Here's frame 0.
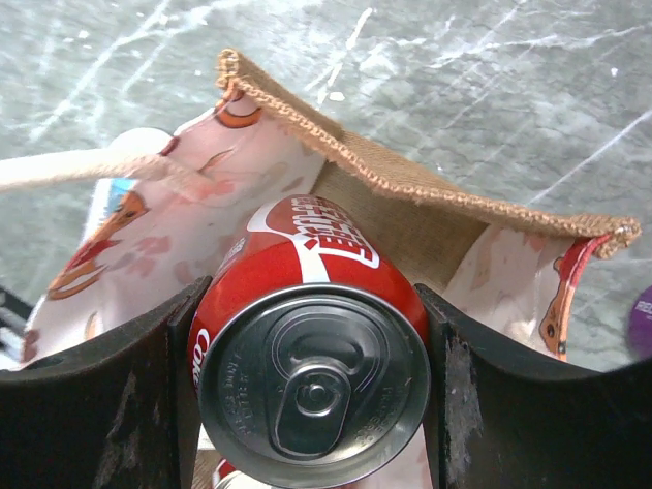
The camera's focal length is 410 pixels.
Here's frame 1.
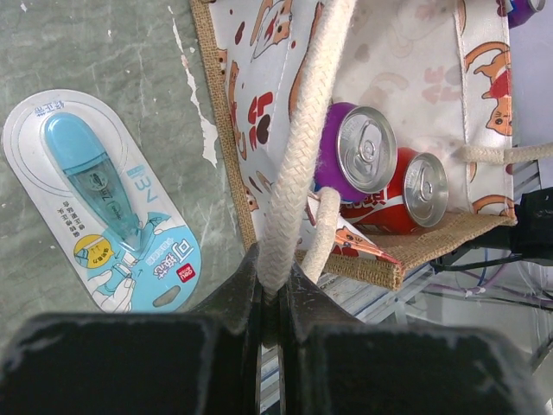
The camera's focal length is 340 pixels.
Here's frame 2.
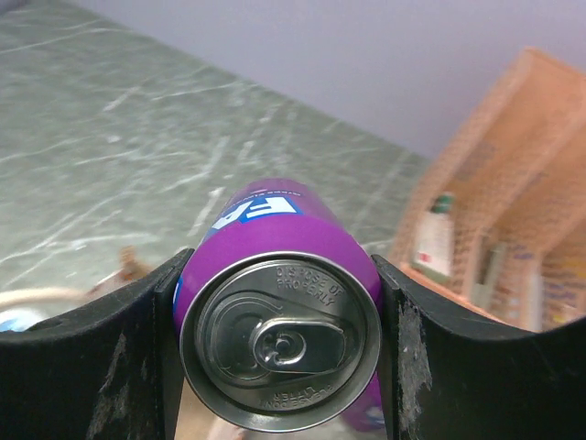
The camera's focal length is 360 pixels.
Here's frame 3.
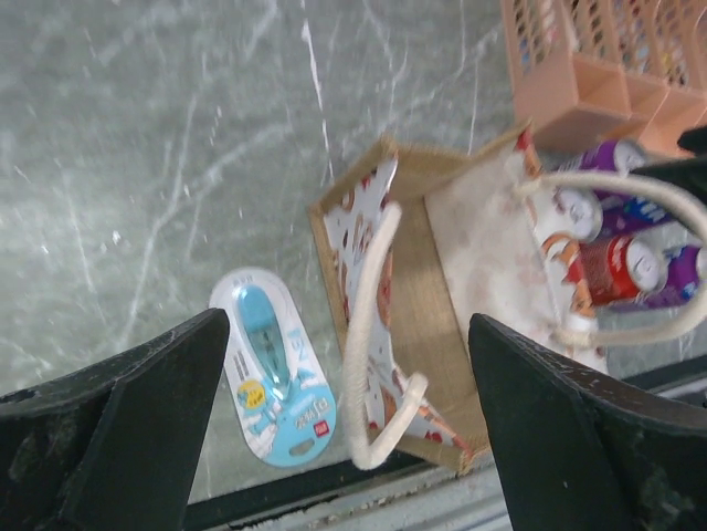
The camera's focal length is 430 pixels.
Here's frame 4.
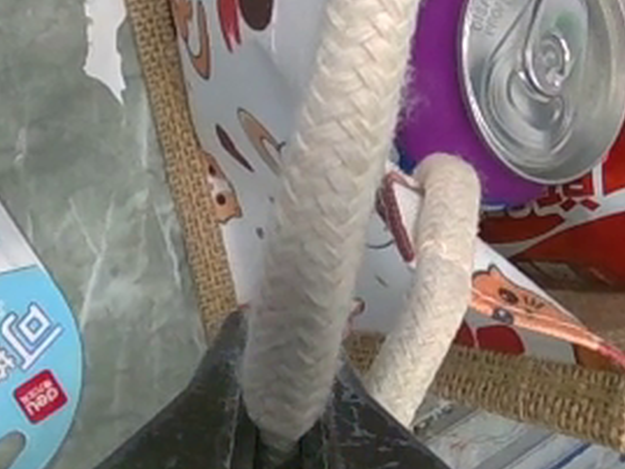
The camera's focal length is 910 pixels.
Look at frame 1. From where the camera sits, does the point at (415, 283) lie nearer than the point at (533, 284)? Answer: yes
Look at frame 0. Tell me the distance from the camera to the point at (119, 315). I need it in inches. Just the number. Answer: 7.7
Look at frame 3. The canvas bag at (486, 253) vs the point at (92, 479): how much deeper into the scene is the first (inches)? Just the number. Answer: 11.7
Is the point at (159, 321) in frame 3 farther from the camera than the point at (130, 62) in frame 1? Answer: yes
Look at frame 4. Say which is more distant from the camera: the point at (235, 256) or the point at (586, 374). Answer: point at (235, 256)
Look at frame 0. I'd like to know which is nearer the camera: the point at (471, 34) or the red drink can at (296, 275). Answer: red drink can at (296, 275)
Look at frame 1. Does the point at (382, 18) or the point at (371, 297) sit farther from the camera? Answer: point at (371, 297)
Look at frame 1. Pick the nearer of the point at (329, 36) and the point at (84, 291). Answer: point at (329, 36)
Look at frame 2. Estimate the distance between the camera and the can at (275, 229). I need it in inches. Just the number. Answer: 4.2
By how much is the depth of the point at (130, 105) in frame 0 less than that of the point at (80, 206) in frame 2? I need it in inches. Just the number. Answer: 6.2
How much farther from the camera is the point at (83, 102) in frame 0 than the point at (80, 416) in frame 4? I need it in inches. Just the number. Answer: 2.2
